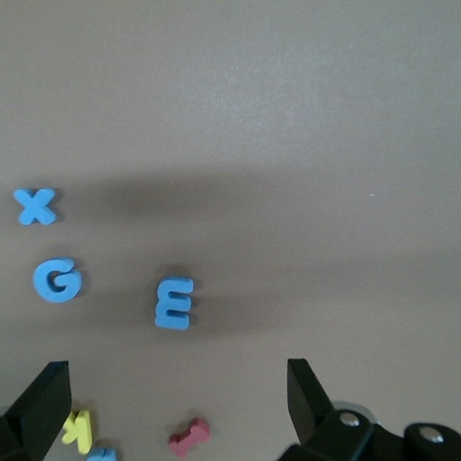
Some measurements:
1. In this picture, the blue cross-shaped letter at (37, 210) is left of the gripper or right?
Left.
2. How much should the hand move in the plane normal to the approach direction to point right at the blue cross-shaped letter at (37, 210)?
Left: 3.9 in, then up: 2.5 in.
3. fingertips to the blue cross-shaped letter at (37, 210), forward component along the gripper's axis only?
3.6 in.
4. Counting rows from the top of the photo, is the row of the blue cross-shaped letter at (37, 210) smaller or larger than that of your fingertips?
Smaller.
